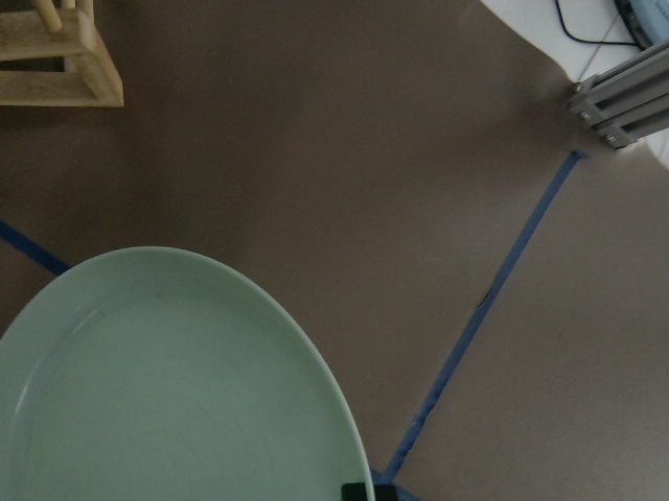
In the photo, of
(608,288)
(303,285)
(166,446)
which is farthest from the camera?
(608,288)

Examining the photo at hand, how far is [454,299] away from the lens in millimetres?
405

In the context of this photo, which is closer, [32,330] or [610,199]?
[32,330]

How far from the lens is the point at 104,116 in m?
0.348

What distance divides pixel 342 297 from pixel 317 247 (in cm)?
4.4

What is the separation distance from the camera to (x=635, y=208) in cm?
47.8

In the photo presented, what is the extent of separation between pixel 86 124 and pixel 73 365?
0.203 m

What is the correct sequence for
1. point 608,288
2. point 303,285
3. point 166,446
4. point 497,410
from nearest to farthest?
1. point 166,446
2. point 303,285
3. point 497,410
4. point 608,288

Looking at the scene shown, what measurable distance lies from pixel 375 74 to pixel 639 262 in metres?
0.312

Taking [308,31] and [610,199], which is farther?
[610,199]

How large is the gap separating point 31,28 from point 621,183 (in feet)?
1.628

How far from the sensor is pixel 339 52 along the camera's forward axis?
0.403 meters

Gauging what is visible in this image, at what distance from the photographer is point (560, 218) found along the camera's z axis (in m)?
0.449

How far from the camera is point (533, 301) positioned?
0.426m

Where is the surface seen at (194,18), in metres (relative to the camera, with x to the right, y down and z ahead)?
(-0.107, -0.180, 0.372)

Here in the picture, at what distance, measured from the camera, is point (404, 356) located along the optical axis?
1.271 feet

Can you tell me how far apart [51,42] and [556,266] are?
1.363ft

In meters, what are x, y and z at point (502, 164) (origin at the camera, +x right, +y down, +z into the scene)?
(0.153, -0.080, 0.442)

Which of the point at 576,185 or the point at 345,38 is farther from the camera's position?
the point at 576,185

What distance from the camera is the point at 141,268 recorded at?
203 millimetres

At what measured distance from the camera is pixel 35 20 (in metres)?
0.258

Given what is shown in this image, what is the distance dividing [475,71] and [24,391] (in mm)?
417

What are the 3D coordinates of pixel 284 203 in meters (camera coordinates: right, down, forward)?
(-0.039, -0.039, 0.379)
